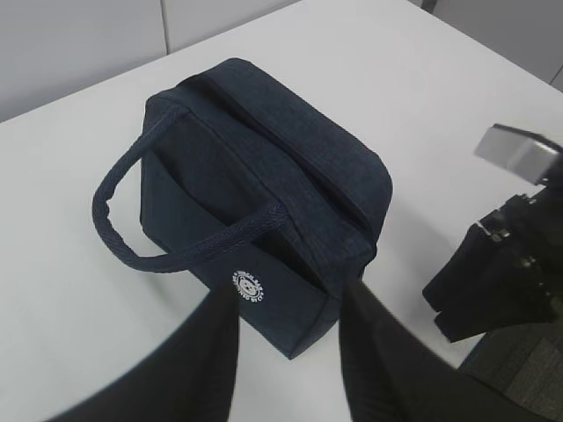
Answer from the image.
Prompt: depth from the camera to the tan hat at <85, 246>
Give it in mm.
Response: Not in this picture

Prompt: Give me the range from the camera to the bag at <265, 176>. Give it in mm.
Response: 311

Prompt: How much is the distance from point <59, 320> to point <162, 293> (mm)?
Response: 96

